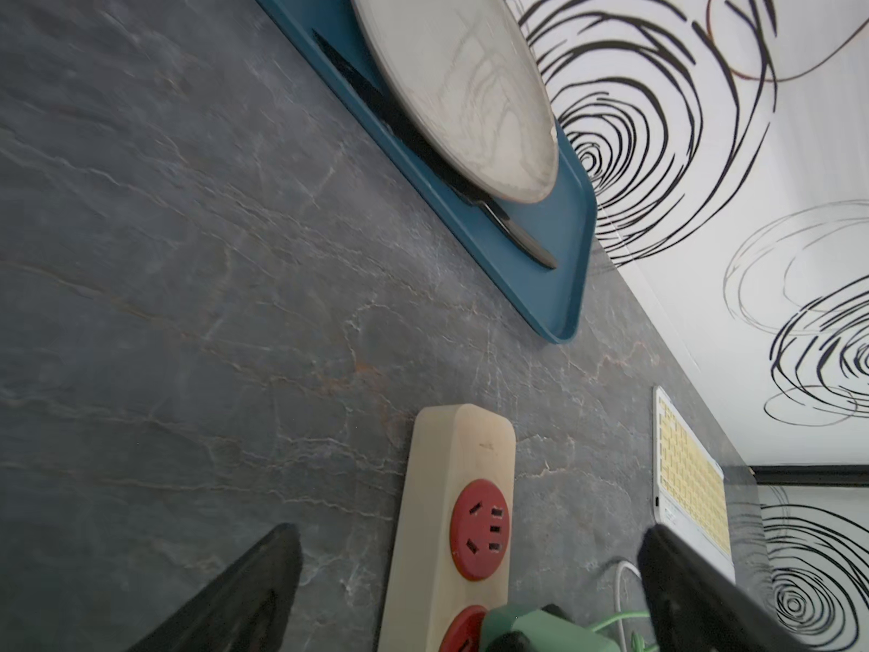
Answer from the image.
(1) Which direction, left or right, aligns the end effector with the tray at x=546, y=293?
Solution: right
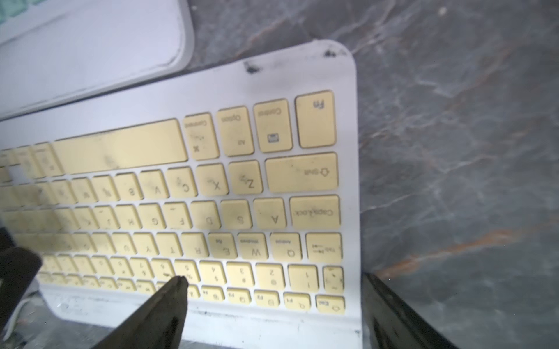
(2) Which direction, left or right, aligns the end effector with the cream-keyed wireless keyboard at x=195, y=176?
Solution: left
